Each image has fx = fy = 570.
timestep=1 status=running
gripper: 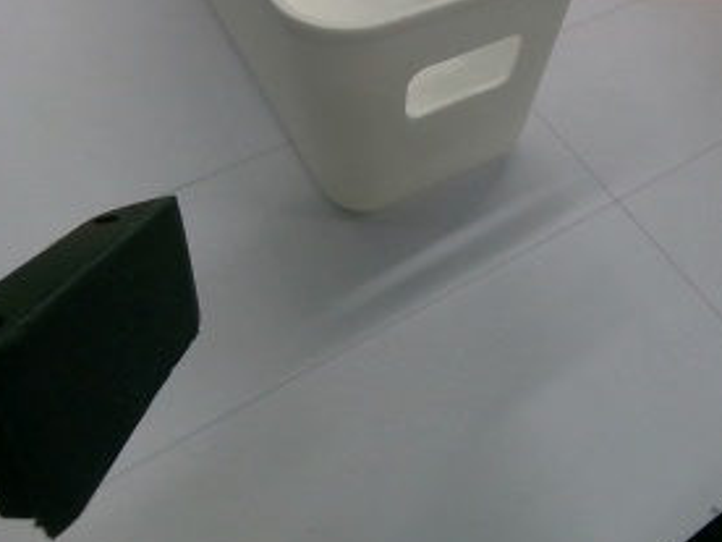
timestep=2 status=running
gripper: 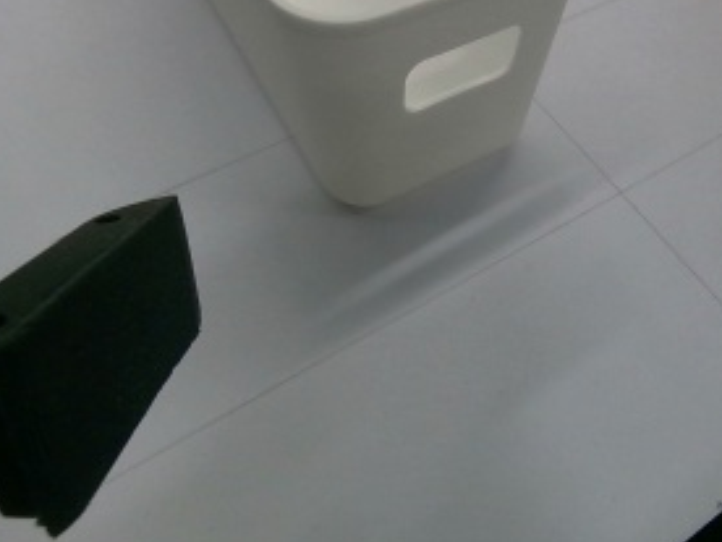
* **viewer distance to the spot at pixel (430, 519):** 0.166 meters
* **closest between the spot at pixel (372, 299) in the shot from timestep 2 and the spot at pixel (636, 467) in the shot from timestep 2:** the spot at pixel (636, 467) in the shot from timestep 2
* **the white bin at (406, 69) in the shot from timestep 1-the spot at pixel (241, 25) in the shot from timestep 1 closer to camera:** the white bin at (406, 69) in the shot from timestep 1
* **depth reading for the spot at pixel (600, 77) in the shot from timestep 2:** 0.242 meters
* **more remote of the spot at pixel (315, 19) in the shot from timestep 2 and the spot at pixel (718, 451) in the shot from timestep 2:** the spot at pixel (718, 451) in the shot from timestep 2
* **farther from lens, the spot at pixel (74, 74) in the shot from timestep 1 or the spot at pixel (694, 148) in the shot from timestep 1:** the spot at pixel (74, 74) in the shot from timestep 1
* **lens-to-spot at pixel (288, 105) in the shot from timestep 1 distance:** 0.200 meters
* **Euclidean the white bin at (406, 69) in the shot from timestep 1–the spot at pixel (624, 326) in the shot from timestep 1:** 0.116 meters
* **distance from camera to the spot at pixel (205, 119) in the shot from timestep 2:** 0.245 meters
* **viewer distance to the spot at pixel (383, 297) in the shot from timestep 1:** 0.203 meters
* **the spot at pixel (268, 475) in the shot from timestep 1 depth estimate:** 0.177 meters
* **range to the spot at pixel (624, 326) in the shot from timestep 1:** 0.192 meters
